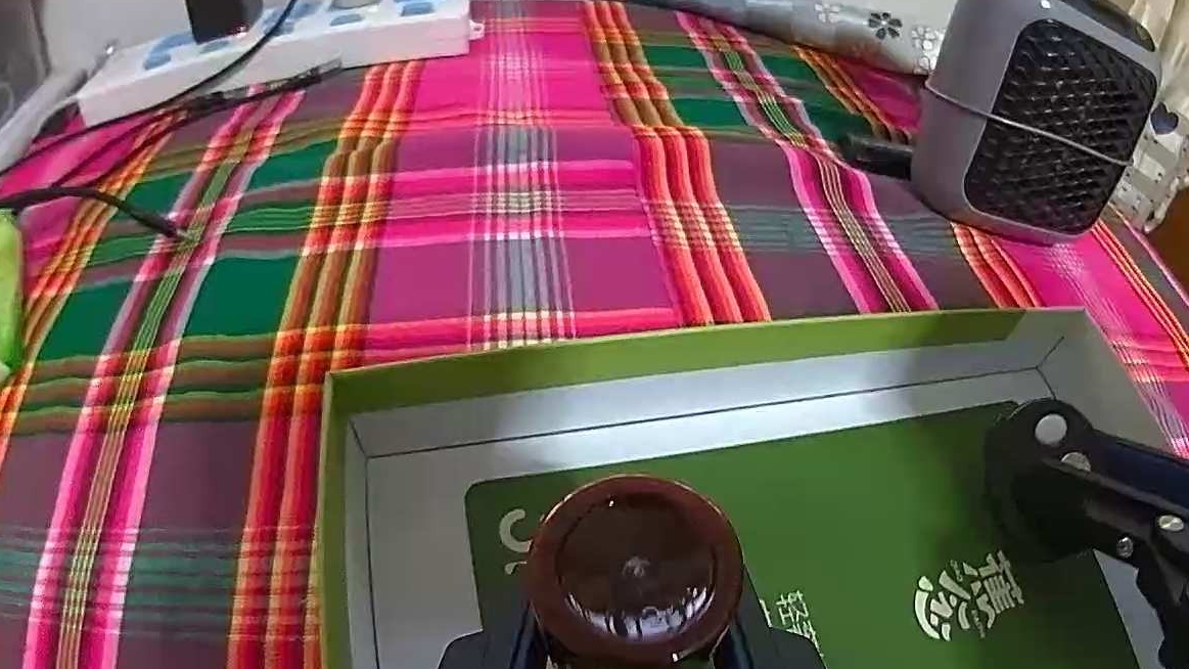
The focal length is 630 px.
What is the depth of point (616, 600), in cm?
8.9
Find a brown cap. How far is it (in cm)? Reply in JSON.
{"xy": [634, 572], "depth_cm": 9.1}
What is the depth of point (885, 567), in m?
0.154
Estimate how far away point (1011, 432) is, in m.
0.158
